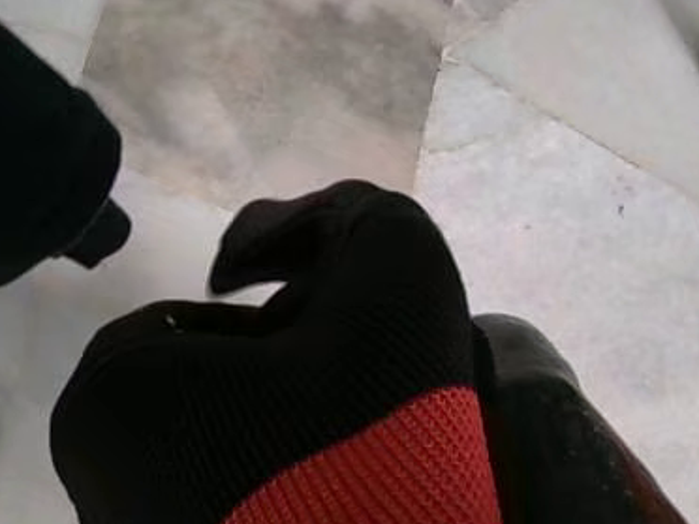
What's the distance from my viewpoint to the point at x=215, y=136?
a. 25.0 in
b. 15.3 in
a

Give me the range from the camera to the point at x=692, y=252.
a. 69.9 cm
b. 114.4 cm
a

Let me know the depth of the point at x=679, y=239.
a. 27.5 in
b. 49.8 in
a

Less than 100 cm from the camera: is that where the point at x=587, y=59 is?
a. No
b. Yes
b

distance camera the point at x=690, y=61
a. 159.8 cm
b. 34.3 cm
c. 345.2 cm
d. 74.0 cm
d

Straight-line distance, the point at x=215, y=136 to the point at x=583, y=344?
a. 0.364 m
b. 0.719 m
a

